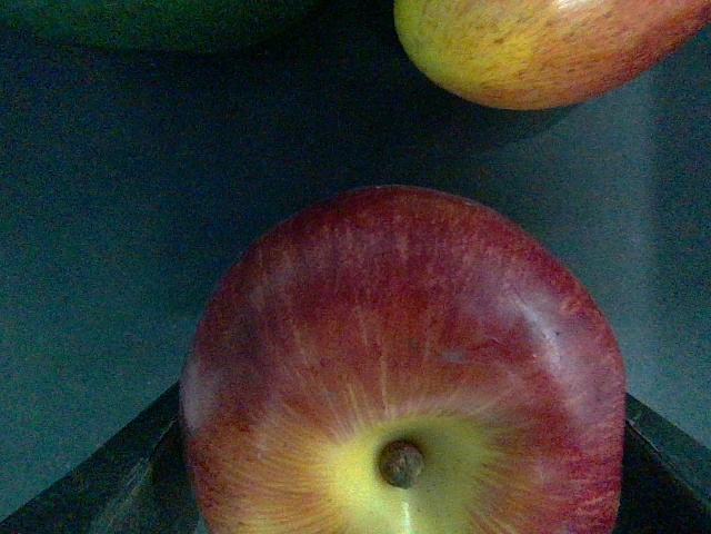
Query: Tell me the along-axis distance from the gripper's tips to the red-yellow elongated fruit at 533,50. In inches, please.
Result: It's 0.7 in.
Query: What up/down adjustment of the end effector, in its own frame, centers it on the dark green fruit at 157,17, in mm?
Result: It's 70 mm up.
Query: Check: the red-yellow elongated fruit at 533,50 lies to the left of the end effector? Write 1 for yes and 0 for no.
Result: 0
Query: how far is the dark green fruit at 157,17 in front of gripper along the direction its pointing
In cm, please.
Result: Still 2.8 cm.
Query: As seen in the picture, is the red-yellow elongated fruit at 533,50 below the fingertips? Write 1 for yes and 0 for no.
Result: 0.
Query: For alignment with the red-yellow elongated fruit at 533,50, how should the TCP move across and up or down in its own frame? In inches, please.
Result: Move 1.0 in right and 2.5 in up.
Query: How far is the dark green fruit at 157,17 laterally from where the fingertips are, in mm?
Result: Looks like 49 mm left.
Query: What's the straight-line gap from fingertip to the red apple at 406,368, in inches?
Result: 1.6 in from the fingertips.
